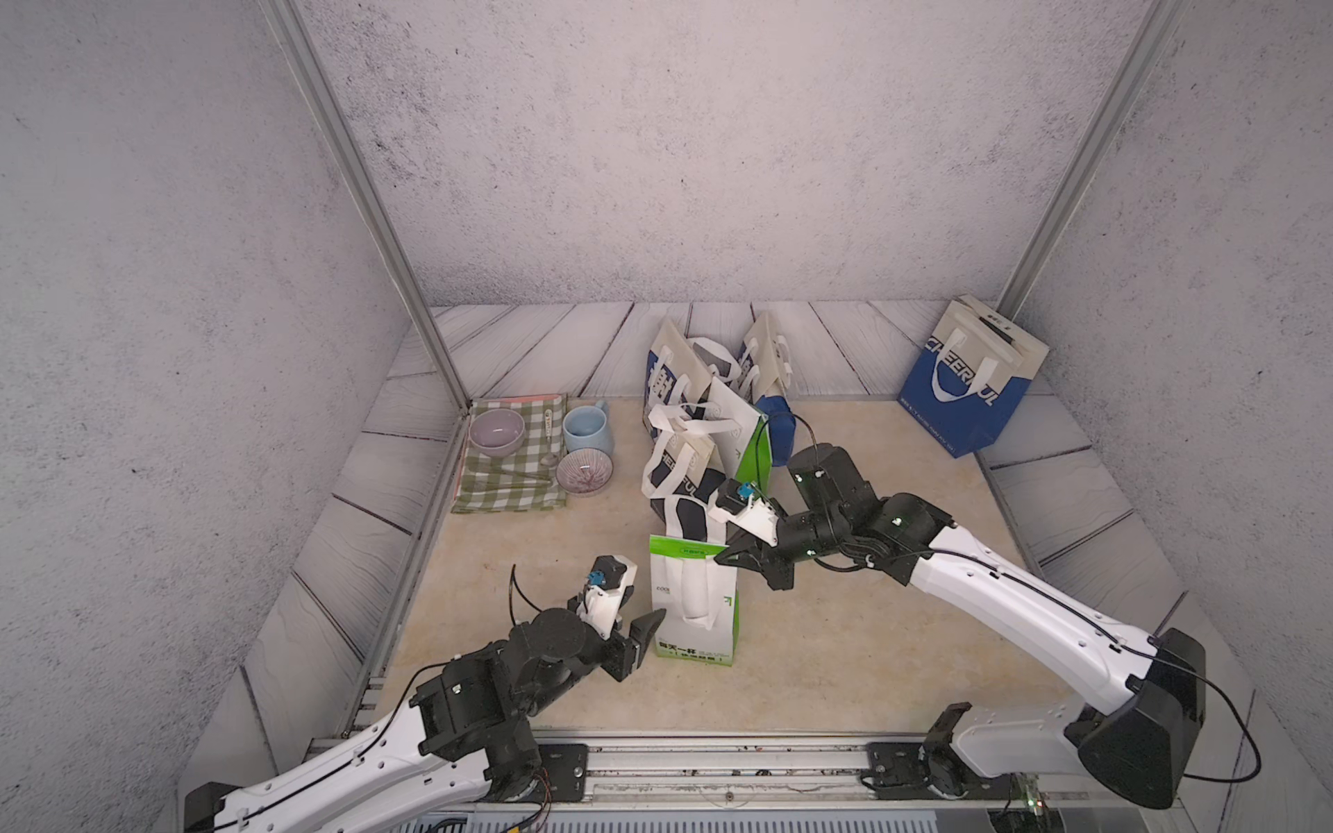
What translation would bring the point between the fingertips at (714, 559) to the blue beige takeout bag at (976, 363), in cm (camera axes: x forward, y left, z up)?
29.5, -51.5, 30.5
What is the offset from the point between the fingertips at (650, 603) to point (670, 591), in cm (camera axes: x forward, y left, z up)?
0.0, -2.7, 1.7
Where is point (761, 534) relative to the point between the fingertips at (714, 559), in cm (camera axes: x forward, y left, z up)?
-8.0, -5.0, 4.9
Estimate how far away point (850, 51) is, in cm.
75.8
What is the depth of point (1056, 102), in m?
0.808
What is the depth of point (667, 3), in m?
0.718
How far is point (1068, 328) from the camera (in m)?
0.926
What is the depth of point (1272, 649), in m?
0.607
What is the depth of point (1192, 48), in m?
0.691
